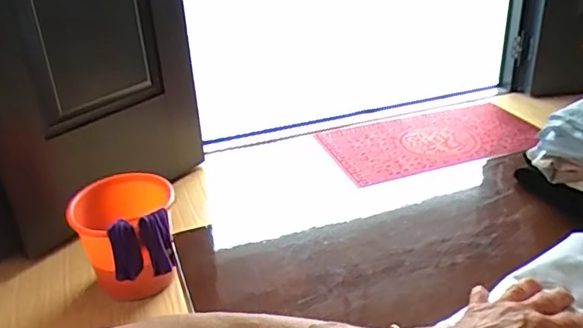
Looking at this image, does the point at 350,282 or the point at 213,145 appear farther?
the point at 213,145

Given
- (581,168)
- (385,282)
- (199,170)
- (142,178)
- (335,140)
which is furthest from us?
(335,140)

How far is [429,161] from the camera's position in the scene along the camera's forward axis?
2404 millimetres

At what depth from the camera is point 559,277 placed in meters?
0.53

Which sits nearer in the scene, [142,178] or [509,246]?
[509,246]

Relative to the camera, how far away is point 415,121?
2573 mm

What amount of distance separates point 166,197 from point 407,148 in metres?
1.17

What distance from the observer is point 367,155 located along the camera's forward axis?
2390 mm

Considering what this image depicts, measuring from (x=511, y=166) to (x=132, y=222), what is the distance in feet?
3.65

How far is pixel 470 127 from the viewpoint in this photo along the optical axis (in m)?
2.50

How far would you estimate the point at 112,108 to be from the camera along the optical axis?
6.305 ft

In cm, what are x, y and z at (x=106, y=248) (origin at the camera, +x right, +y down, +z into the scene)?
(-52.1, 23.9, 152.4)

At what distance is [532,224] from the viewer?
26.37 inches

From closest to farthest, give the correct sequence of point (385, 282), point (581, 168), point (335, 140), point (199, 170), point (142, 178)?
point (385, 282) < point (581, 168) < point (142, 178) < point (199, 170) < point (335, 140)

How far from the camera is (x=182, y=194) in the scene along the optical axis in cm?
235.6

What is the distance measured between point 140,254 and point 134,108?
632 mm

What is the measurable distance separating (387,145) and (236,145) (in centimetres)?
71.8

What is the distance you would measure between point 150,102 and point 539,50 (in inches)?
74.37

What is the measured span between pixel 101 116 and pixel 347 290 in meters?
1.51

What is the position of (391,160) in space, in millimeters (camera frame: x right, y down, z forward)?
(438, -16, 2356)

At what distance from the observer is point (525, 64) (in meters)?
2.71

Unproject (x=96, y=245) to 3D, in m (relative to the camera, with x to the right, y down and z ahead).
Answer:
(-0.555, 0.231, 1.539)
